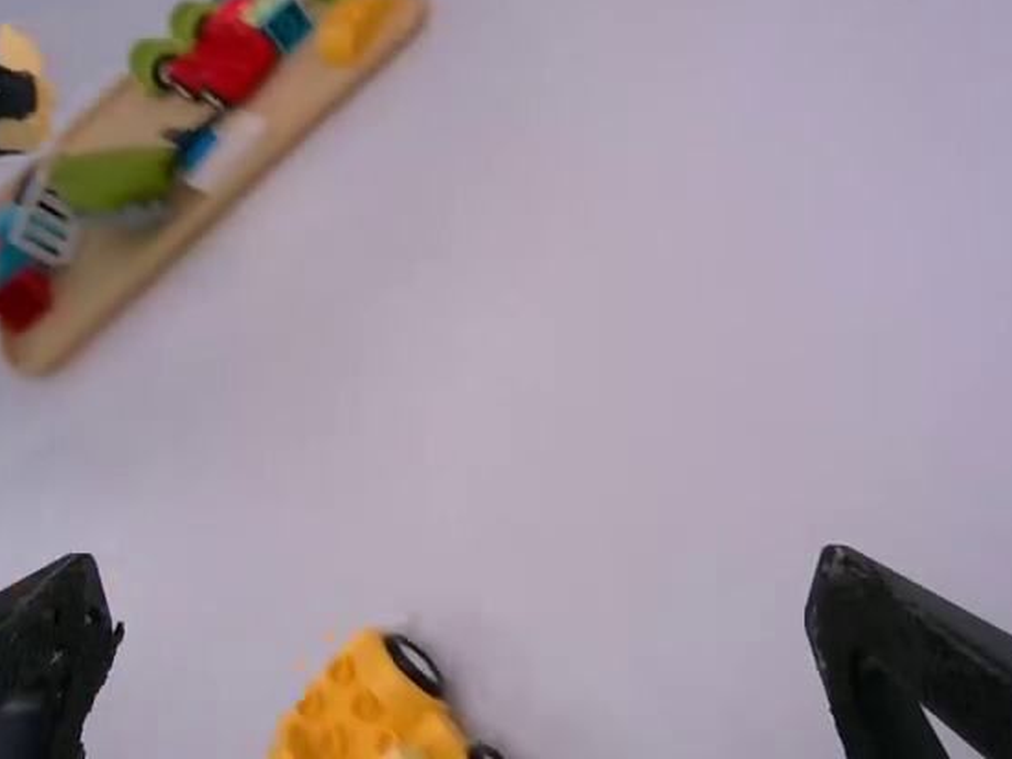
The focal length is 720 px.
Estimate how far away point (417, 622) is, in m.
0.274
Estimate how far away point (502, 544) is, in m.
0.275
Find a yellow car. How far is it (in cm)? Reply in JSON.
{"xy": [375, 704], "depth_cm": 23.9}
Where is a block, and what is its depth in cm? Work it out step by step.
Pixel: (21, 300)
Edges: (0, 317), (48, 280)
Apparent size = sqrt((48 - 0)**2 + (317 - 280)**2) = 61 px
Actual size ~ 4.0 cm
Distance = focal length * actual size / apparent size = 720 * 4.0 / 61 = 47.2 cm
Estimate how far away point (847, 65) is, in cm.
32.0
